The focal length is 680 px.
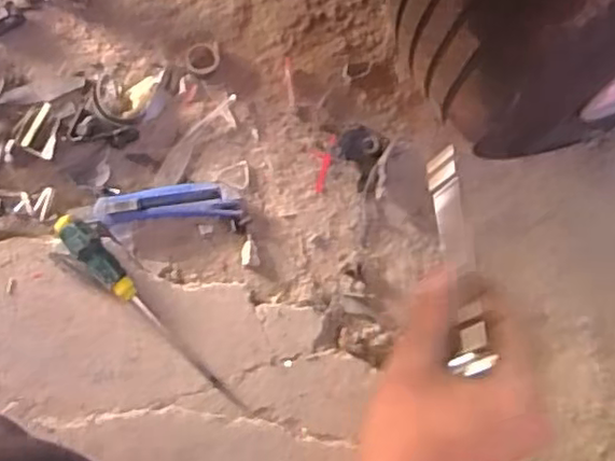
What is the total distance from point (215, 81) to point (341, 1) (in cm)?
18.5

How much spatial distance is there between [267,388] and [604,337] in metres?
0.36

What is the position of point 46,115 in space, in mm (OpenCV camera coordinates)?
(-287, -126, 704)

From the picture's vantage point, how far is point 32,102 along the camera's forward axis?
2.342 ft

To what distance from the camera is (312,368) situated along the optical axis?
27.32 inches

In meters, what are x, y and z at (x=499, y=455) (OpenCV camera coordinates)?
(0.083, 0.098, 0.321)

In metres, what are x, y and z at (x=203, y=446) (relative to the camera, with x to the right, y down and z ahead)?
(-0.103, 0.203, 0.654)

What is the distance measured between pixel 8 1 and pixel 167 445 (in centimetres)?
51.5

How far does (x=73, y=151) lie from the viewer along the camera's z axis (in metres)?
0.71

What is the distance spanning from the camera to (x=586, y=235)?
0.79 m

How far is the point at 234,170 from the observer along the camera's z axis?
743mm

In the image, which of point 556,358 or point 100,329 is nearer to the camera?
point 100,329

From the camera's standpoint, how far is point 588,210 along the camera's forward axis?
2.607ft

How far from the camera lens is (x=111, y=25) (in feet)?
2.49

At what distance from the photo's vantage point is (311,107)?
0.77 metres

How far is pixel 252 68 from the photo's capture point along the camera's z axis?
30.40 inches

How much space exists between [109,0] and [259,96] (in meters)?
0.21

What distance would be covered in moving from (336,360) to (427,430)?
0.38 m

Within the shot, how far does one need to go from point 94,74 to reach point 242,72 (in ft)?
0.56
